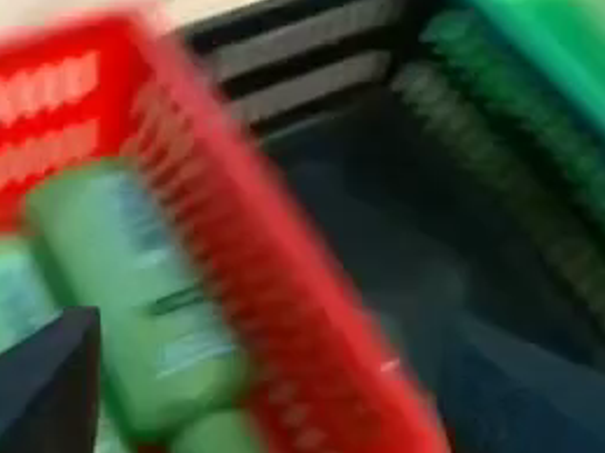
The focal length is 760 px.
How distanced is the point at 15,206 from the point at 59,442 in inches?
7.09

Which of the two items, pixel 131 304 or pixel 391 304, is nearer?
pixel 131 304

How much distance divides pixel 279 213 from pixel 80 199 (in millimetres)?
65

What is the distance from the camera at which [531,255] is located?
0.960ft

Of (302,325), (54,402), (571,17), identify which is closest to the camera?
(54,402)

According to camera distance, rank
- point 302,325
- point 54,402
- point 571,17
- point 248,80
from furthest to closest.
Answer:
point 571,17 → point 248,80 → point 302,325 → point 54,402

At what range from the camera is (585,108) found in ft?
0.86

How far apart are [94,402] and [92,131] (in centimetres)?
16.1

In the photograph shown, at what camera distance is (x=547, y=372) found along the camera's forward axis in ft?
0.29

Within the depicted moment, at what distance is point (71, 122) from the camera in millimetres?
236

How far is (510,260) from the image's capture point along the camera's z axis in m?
0.30

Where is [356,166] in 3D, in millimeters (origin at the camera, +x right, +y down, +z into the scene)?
(21, -24, 310)

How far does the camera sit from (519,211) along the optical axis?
0.959 ft

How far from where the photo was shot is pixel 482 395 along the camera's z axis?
95 millimetres

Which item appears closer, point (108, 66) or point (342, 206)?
point (108, 66)

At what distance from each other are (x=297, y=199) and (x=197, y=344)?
0.09 metres

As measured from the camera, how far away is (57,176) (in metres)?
0.24

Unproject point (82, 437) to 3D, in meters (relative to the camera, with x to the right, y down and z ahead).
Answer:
(-0.027, 0.026, 0.091)

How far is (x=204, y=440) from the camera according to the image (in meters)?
0.21

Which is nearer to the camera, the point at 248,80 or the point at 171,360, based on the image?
the point at 171,360

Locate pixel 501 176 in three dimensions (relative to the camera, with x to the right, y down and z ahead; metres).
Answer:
(0.072, -0.019, 0.293)

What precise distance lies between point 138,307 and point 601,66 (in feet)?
0.81

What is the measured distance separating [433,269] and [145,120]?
0.412 ft
